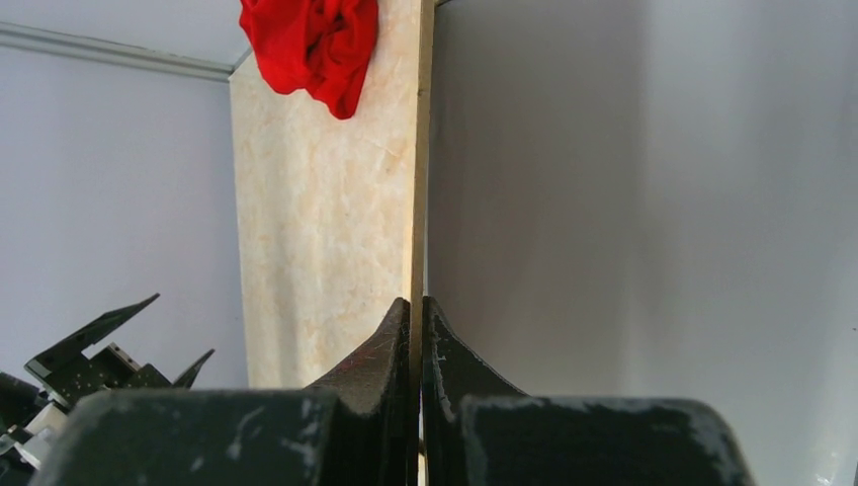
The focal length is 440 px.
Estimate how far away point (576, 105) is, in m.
0.28
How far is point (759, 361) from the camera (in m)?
0.21
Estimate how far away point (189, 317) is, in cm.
87.1
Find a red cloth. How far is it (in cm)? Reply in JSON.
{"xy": [311, 35], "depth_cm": 43.8}
